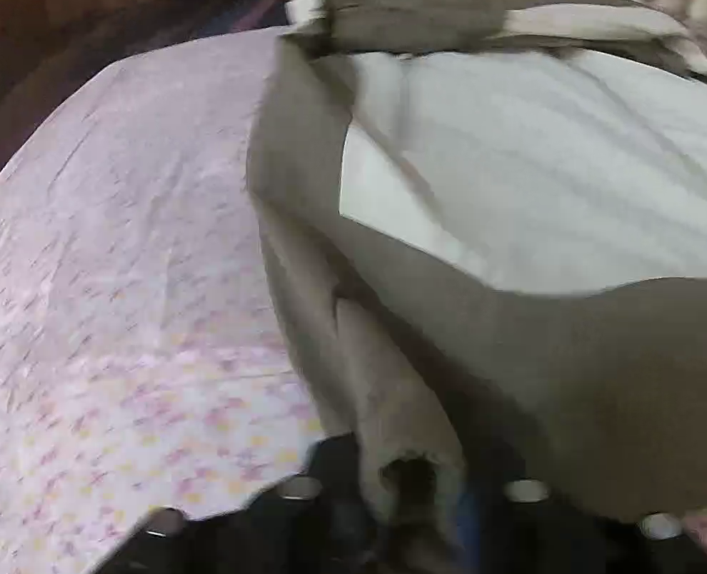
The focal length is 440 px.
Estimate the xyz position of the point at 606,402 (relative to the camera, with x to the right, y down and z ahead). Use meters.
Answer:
(0.076, 0.035, 0.114)

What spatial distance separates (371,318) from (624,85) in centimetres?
32.1

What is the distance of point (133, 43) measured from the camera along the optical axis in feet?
4.119

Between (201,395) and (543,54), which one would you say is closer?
(201,395)

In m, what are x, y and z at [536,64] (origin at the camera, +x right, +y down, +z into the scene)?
(0.145, -0.186, 0.309)

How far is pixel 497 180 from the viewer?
0.198m

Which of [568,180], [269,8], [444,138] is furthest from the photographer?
[269,8]

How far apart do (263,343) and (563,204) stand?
143 millimetres

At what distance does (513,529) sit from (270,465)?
7.7 centimetres

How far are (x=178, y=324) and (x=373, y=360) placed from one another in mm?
91

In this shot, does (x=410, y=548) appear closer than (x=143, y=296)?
Yes

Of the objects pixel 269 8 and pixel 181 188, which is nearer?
pixel 181 188

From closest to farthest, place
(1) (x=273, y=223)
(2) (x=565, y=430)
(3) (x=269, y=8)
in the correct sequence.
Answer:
(2) (x=565, y=430) → (1) (x=273, y=223) → (3) (x=269, y=8)

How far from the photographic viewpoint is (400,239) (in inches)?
6.33

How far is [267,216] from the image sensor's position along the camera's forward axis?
0.173 meters

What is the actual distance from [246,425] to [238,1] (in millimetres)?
2034

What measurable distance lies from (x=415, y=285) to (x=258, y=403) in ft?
0.214

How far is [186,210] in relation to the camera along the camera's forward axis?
21.3cm

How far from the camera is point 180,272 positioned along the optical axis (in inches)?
7.17

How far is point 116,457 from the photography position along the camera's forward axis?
123 millimetres

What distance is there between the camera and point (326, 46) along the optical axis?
1.149ft

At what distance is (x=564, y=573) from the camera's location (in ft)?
0.172

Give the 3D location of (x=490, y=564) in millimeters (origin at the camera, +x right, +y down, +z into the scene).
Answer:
(23, 49, 64)
